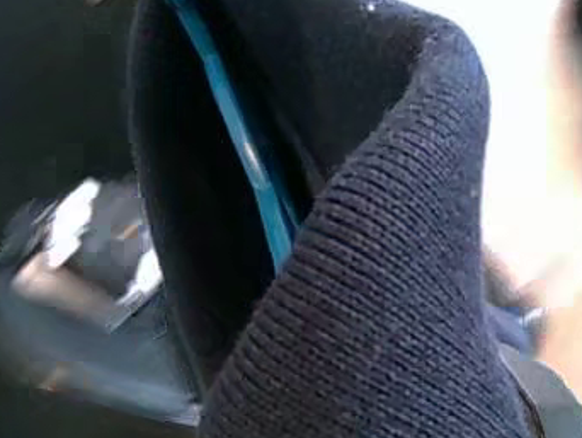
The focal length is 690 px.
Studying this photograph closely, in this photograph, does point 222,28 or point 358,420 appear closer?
point 358,420

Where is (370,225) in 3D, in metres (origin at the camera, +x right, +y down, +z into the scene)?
(0.007, 0.001, 0.062)

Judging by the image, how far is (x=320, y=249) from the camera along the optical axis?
62 mm

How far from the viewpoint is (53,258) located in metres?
0.81

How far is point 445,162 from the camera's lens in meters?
0.07

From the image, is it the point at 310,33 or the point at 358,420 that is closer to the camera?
the point at 358,420

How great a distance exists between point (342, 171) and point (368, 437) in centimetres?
2.5

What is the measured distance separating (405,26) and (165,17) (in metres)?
0.05

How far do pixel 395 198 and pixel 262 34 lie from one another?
6.0 cm

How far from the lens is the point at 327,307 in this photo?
0.196ft

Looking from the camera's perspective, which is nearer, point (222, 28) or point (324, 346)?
point (324, 346)

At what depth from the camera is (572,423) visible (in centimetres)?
7.0

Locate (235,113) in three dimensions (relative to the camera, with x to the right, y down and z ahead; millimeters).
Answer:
(-9, -17, 116)

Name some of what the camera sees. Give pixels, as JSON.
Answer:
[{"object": "blue wire", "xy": [230, 126]}]

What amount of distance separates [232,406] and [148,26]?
8.4cm

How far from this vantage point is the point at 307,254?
0.206ft

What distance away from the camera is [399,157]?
0.213 ft

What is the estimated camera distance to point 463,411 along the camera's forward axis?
5.8cm
